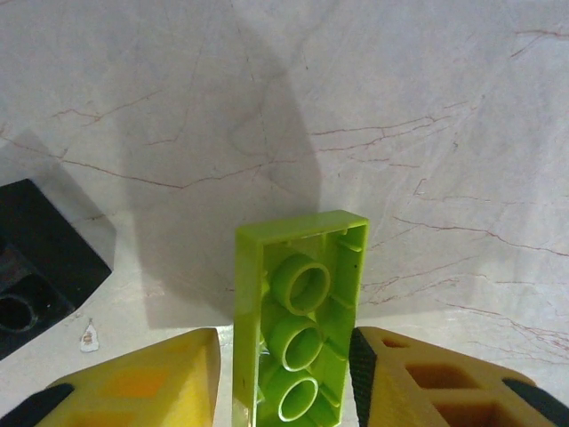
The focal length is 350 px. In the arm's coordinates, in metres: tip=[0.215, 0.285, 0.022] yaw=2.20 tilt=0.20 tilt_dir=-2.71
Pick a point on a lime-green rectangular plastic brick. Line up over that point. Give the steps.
Lime-green rectangular plastic brick: at (299, 266)
Spot straight below the gripper: (285, 346)
Error right in the image ~ 0.003 m
Error up in the image ~ 0.028 m
Image right, in the arm's axes = (cos(yaw), sin(yaw)) = (cos(2.20), sin(2.20)) = (-0.589, 0.808)
Image up, in the arm's axes = (-sin(yaw), cos(yaw)) = (-0.808, -0.589)
Move = error right * image right + error up * image up = 0.003 * (-0.589, 0.808) + 0.028 * (-0.808, -0.589) = (-0.024, -0.014) m
New position = tip + move = (0.215, 0.285) + (-0.024, -0.014) = (0.191, 0.271) m
Length of the move = sqrt((-0.024)**2 + (-0.014)**2) = 0.028 m
Lined up before the move (within 0.02 m)? 0.028 >= 0.02, so no
